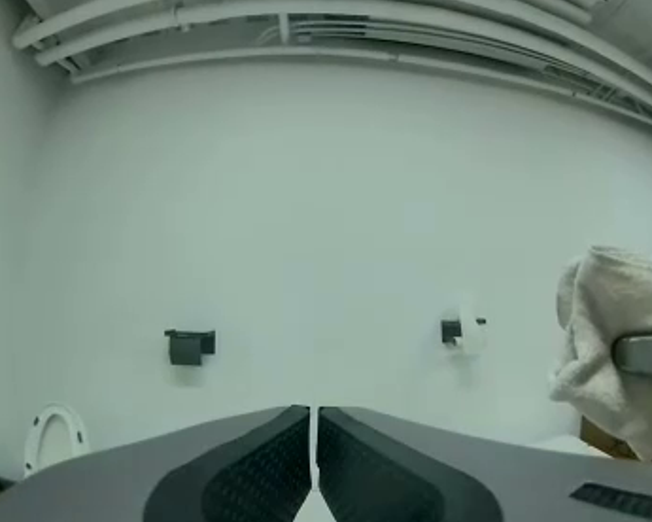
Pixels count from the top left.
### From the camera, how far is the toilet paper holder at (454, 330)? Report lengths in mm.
approx. 1200 mm

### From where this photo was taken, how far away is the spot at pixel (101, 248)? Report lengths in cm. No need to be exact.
approx. 122 cm

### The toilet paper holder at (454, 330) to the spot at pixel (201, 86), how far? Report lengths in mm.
approx. 1834 mm

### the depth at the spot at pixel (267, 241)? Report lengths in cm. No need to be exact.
approx. 128 cm

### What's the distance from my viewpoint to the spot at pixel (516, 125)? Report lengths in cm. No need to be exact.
approx. 149 cm

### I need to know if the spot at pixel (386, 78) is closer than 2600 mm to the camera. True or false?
true

